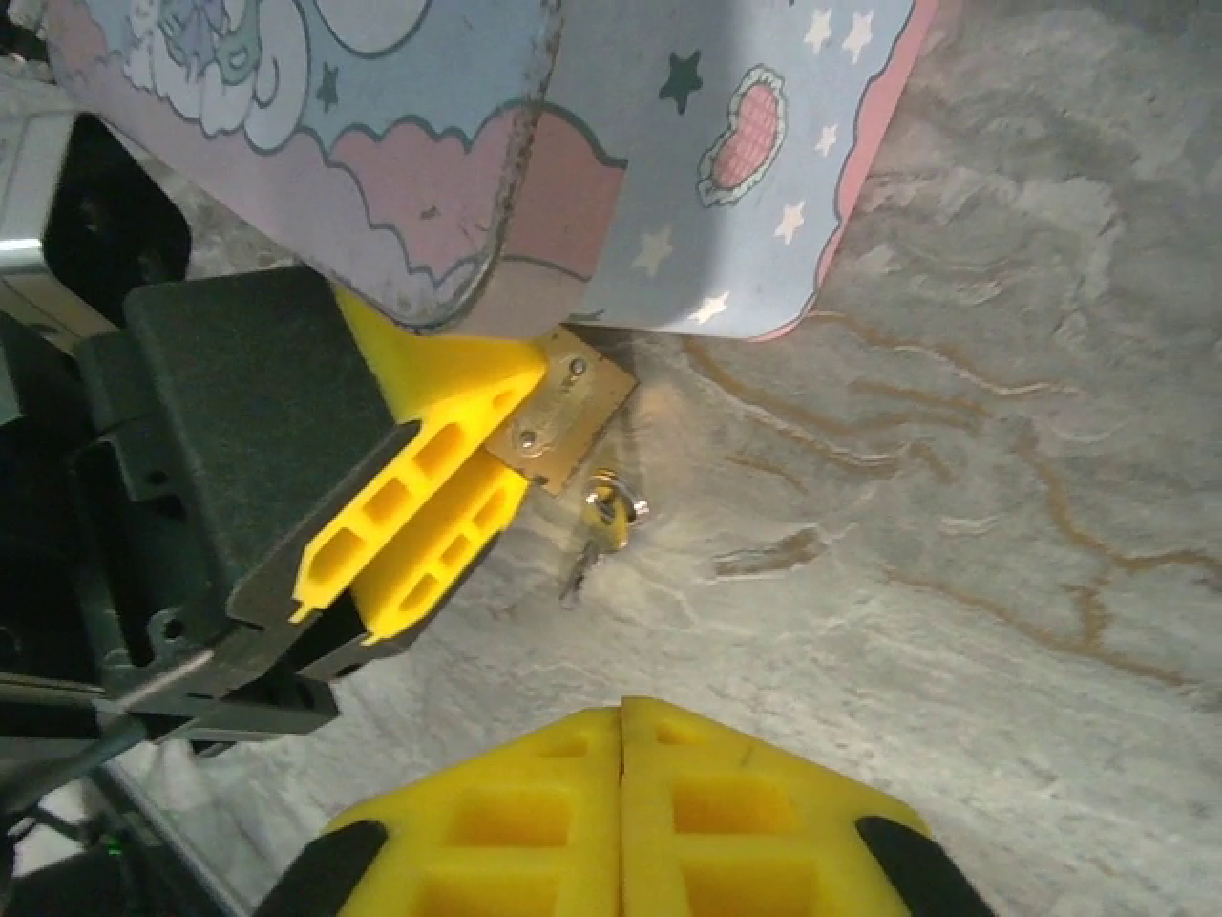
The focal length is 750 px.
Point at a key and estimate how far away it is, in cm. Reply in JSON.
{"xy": [611, 511], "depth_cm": 16.6}
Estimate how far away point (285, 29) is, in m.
0.094
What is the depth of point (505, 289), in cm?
8.0
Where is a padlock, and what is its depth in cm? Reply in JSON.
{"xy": [560, 417], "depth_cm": 15.2}
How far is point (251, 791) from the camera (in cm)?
31.5
